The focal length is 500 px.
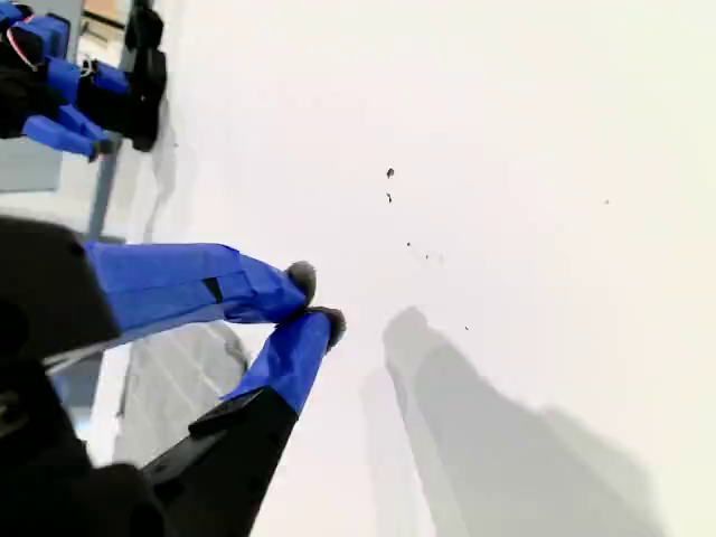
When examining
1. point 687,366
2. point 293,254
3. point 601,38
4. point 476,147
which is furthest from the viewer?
point 293,254

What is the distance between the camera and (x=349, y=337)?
183 mm

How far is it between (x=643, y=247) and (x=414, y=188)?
7.7 cm

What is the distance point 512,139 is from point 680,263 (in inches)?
2.08

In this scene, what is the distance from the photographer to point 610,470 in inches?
3.86

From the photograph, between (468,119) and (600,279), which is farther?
(468,119)

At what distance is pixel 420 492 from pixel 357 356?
0.167 ft

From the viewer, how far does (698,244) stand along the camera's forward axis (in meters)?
0.09

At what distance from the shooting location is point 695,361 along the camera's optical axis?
0.288ft

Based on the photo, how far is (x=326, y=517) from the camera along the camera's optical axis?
0.597 ft

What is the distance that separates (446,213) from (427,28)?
0.215 ft

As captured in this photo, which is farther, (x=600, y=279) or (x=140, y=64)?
(x=140, y=64)

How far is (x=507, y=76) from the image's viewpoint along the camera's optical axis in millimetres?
133

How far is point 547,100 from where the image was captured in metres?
0.12

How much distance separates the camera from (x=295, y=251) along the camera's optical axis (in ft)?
0.76

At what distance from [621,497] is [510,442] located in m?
0.03

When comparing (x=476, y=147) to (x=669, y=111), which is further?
(x=476, y=147)

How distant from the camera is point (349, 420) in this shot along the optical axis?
17.7cm

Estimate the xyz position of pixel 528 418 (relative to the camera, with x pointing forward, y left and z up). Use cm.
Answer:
(11.5, -3.8, -3.4)

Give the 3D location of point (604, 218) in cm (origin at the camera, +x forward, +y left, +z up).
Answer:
(10.5, -5.0, 1.0)

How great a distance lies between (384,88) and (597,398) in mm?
129

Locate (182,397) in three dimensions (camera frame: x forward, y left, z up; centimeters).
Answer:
(36.2, 12.8, -9.3)

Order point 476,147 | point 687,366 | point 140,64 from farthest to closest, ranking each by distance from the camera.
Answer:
point 140,64, point 476,147, point 687,366
